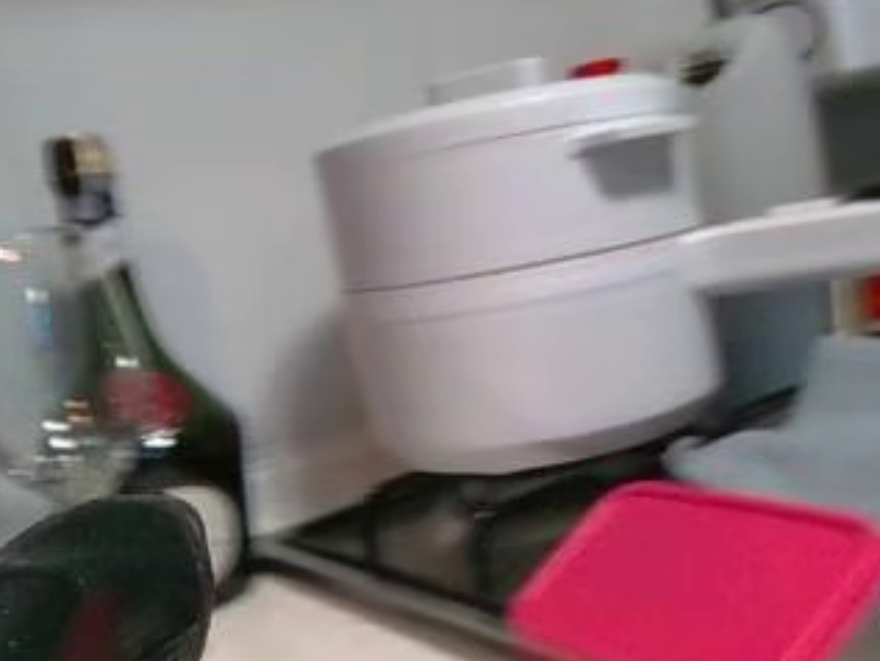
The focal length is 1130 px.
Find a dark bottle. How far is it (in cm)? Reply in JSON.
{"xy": [148, 398], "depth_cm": 54.1}
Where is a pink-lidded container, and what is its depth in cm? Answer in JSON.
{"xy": [709, 629], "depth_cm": 26.5}
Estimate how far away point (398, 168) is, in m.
0.516
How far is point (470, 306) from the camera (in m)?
0.515
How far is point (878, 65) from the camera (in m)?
0.857
